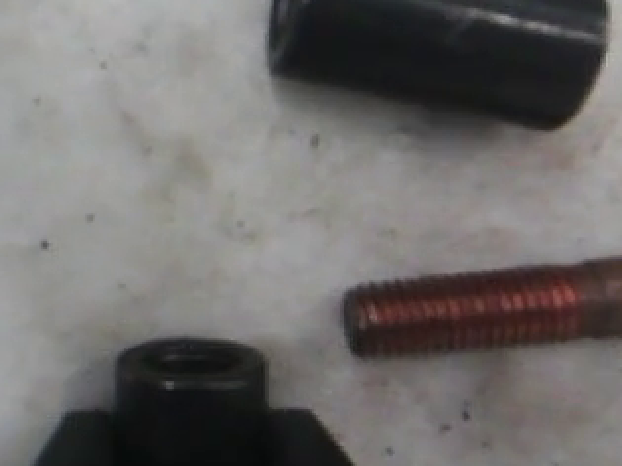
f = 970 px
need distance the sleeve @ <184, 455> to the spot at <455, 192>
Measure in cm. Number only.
4.7

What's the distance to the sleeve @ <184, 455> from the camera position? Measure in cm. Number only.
10.6

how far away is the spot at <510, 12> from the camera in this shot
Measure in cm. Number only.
10.5

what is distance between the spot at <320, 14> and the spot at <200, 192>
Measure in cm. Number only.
2.7

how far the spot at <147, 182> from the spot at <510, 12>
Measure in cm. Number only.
4.5

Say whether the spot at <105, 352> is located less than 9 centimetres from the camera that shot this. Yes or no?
No

